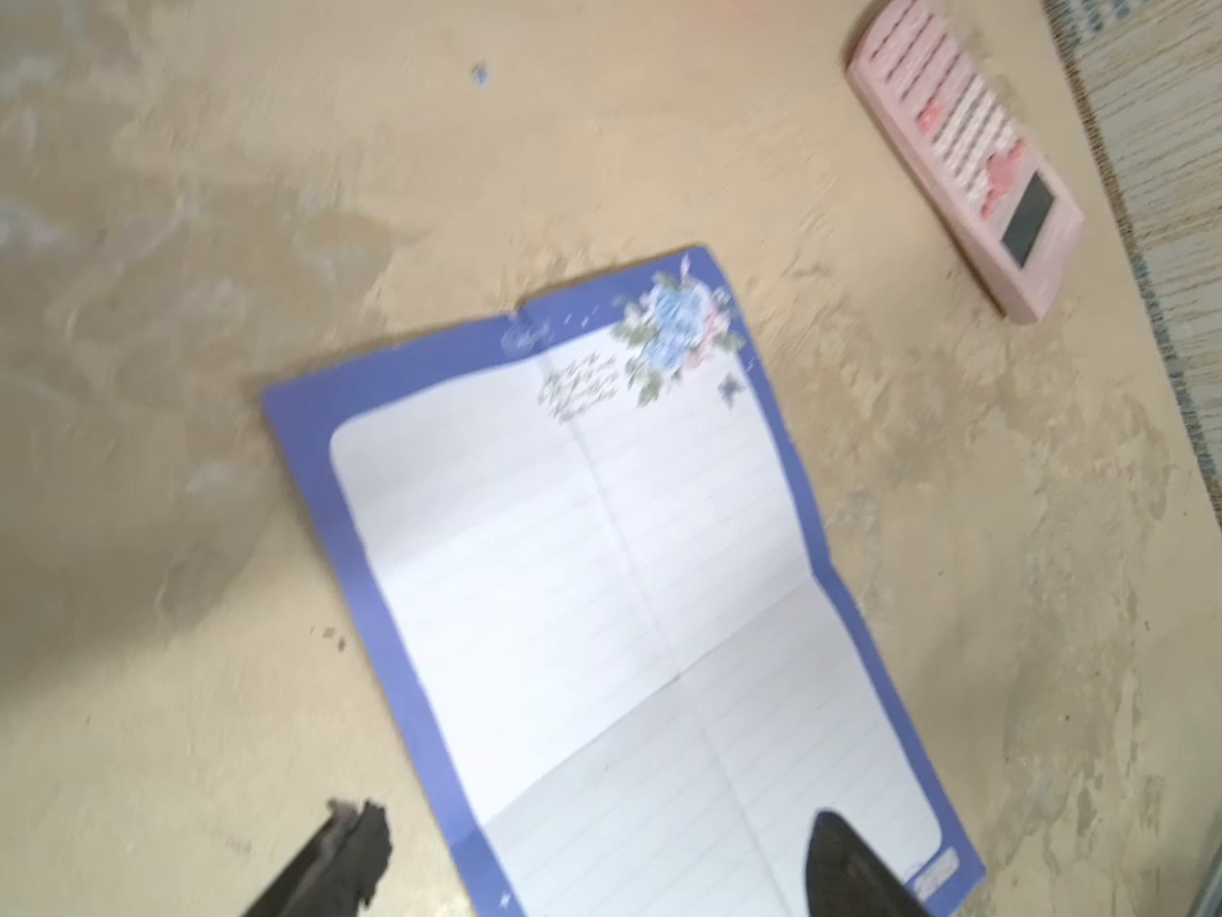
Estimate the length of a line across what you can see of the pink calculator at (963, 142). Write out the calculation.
Real span ≈ 15.4 cm
Edge pixels: (878, 14), (1059, 285)
Span in the image = √((1059 − 878)² + (285 − 14)²) = 326 px
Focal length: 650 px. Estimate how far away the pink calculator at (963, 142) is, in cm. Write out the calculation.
Depth = focal length × real span ÷ span in the image = 650 × 15.4 ÷ 326 = 30.7 cm
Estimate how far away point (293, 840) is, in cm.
16.2
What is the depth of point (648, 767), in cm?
21.0
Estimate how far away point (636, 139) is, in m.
0.24
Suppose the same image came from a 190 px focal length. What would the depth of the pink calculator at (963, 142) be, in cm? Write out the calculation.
Depth = focal length × real span ÷ span in the image = 190 × 15.4 ÷ 326 = 9.0 cm
